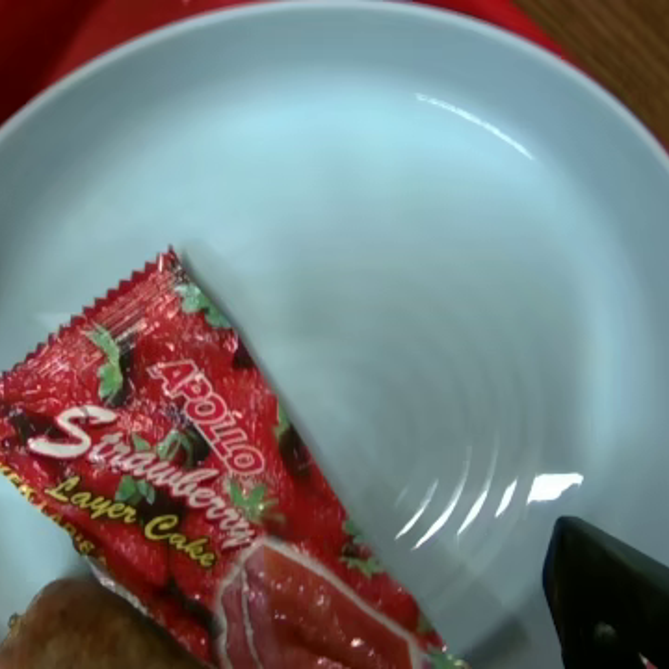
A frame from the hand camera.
Operator: Looking down from my wrist, is the red wrapper at (134, 428) off to my left?
Robot: Yes
Operator: What vertical jog, in the end effector's frame, puts the fingertips in line with the red wrapper at (134, 428)? Roughly is fine.
Robot: Up: 2 millimetres
Operator: So how far away from us is the red wrapper at (134, 428) in this picture? Roughly is fine.
Robot: 122 millimetres
